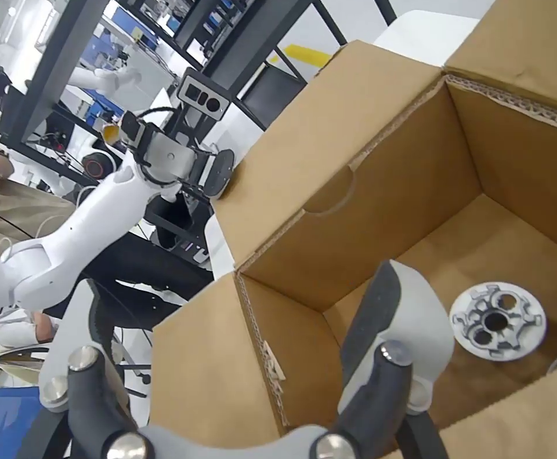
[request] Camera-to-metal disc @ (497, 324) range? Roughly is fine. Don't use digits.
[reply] twenty-two centimetres
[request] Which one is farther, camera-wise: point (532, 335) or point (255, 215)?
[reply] point (255, 215)
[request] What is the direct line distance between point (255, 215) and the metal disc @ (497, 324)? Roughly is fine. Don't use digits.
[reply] twenty-two centimetres
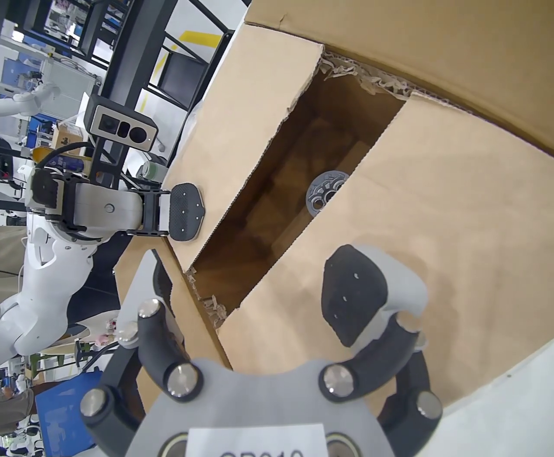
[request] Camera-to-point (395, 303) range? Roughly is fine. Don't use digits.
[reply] seven centimetres
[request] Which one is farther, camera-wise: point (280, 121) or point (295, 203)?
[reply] point (295, 203)
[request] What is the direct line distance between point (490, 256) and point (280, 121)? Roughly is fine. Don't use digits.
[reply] fifteen centimetres
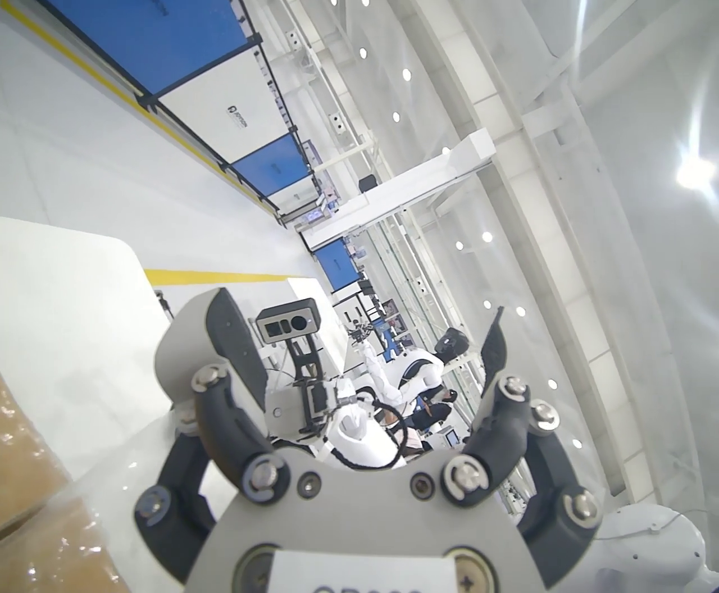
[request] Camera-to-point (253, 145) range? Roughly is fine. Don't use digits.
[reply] three hundred twenty-eight centimetres
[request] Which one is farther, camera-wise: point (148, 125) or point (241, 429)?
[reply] point (148, 125)
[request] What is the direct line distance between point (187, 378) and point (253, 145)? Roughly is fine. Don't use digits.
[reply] three hundred ninety-six centimetres
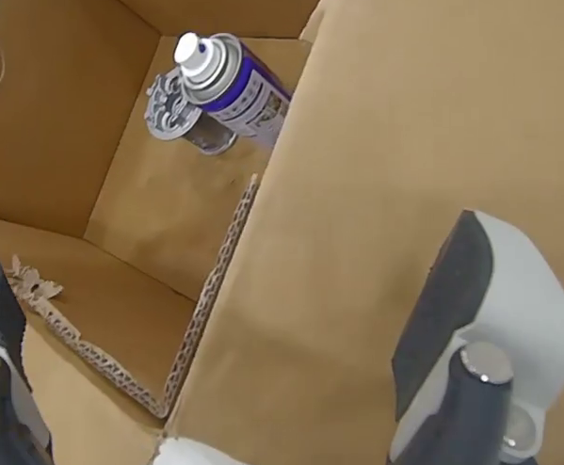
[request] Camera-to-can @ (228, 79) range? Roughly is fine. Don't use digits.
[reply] twenty-five centimetres
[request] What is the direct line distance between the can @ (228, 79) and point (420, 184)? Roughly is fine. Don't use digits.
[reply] fourteen centimetres
